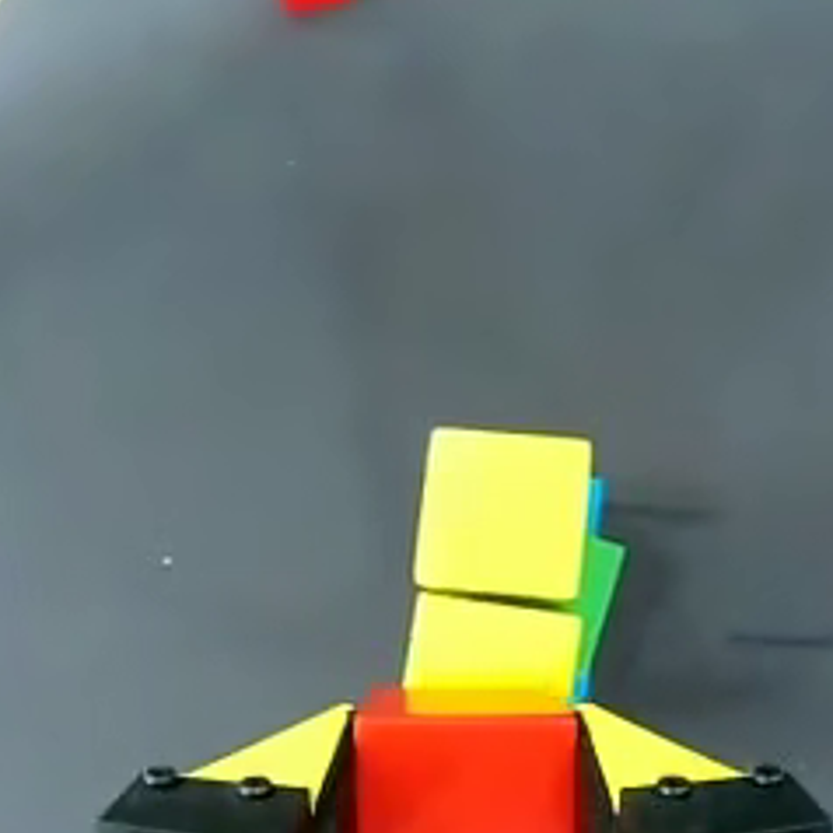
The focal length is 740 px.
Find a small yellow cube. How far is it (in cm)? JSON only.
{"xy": [505, 491], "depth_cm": 13.6}
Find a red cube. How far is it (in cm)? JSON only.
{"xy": [463, 803], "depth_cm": 9.6}
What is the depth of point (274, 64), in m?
0.272
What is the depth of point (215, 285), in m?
0.247
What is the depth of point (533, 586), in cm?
13.2
